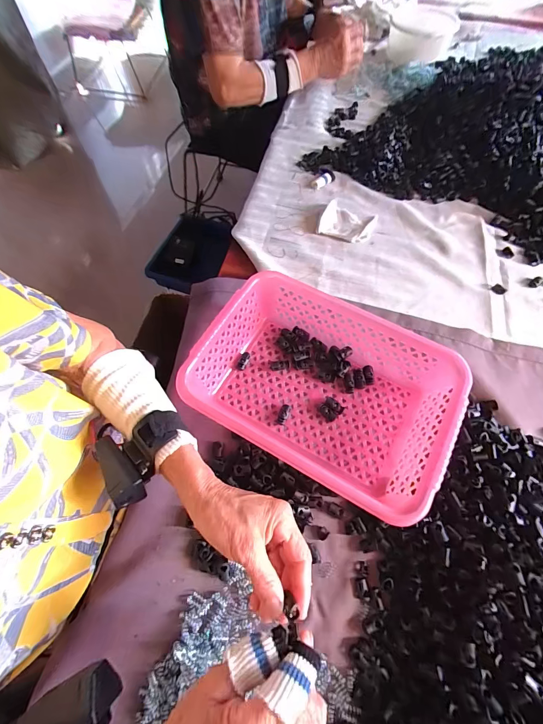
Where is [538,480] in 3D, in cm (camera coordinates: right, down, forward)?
(31.4, 13.9, 38.7)

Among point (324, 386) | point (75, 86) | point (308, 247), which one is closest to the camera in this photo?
point (324, 386)

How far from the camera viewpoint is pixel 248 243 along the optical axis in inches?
22.39

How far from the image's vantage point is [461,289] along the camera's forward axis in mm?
542

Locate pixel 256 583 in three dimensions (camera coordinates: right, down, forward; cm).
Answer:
(-1.2, 17.6, 25.9)

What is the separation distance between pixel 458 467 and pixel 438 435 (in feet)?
0.224

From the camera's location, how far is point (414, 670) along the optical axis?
0.316 metres

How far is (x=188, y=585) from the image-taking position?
35.9cm

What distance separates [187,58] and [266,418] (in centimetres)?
84.7

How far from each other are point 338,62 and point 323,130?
13.7 cm

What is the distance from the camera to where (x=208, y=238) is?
95.2 centimetres

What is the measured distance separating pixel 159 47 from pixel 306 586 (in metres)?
2.585

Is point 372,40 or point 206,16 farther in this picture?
point 372,40

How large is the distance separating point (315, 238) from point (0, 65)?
4.533 ft

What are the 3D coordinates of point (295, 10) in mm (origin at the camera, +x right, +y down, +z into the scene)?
(62, -910, 852)

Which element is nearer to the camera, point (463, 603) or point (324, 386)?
point (463, 603)

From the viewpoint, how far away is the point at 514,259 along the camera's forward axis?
569 mm

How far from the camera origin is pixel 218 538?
26.4cm

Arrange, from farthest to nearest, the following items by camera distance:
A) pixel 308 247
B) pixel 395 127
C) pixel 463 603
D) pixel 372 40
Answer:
pixel 372 40 > pixel 395 127 > pixel 308 247 > pixel 463 603

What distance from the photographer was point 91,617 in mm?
339

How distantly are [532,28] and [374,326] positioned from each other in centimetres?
120.6

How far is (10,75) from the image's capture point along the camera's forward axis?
1151 millimetres

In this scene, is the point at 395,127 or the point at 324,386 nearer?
the point at 324,386
